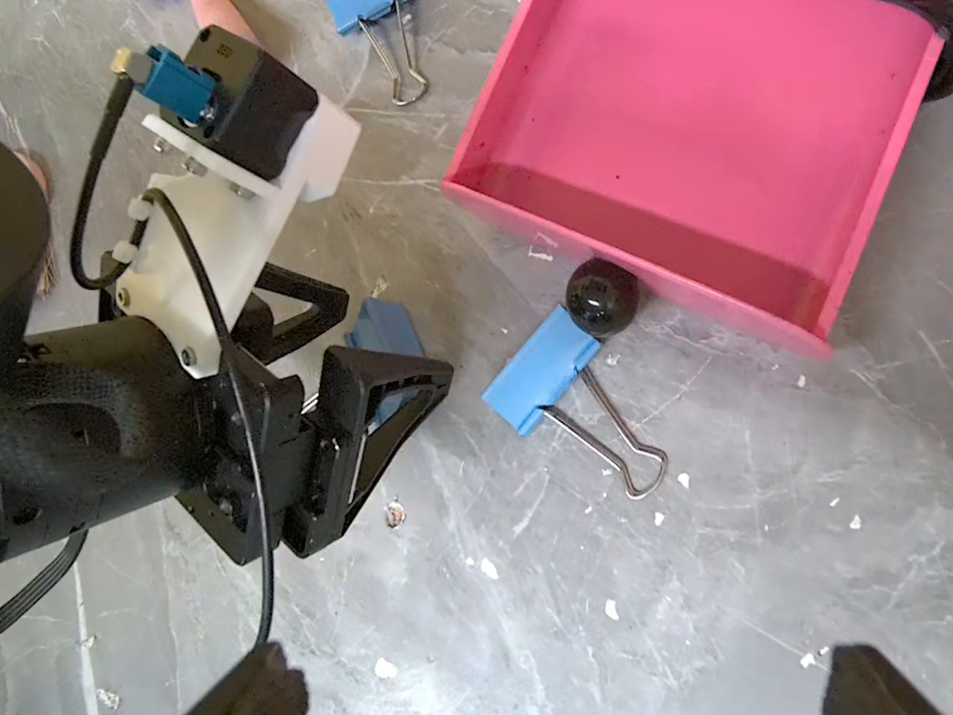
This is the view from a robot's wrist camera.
Operator: How wide must the gripper open to fit around the round black knob located at (601, 295)? Roughly is fine.
Robot: 0.03m.
Operator: How distant is the bottom drawer located at (687, 129) from the round black knob located at (601, 295)? Roughly is fine.
Robot: 0.09m.
